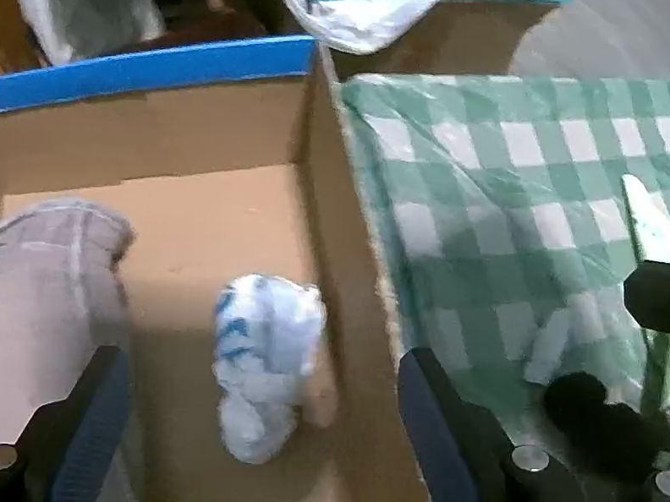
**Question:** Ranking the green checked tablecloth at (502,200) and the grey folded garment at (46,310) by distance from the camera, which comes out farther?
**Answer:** green checked tablecloth

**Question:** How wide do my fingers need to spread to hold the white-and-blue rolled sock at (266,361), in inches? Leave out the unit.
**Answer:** 2.0

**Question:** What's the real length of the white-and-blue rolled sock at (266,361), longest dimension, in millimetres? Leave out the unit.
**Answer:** 94

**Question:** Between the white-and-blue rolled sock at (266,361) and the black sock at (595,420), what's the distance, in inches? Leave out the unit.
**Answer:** 7.6

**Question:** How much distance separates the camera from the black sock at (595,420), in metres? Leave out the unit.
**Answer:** 0.233

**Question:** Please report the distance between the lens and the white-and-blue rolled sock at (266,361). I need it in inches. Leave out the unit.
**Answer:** 9.5

